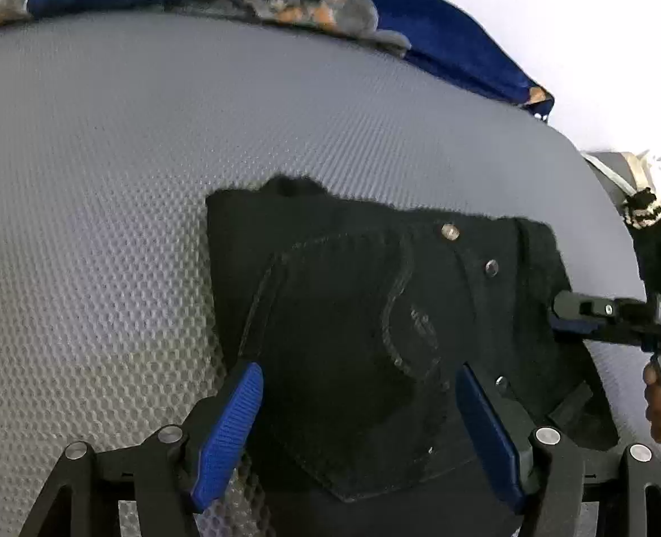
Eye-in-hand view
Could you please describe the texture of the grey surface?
It is covered in a small, repeating honeycomb-like pattern of bumps.
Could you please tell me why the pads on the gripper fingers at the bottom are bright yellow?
They're actually blue, not yellow.
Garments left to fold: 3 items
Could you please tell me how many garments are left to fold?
There are 3 items left to fold.
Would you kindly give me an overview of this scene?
A folded dark garment with stitching and small metal studs lies on a padded grey surface. Gripper fingers with blue pads are positioned around it, and part of another gripper reaches in from the right. A patterned blue fabric is partly visible along the top edge.
Find the distance between the grey honeycomb-textured mattress at column 73, row 206 and the camera. Use millimetres. Number only.
166
Point column 445, row 158 vs point column 529, row 529, which is nearer the lens?
point column 529, row 529
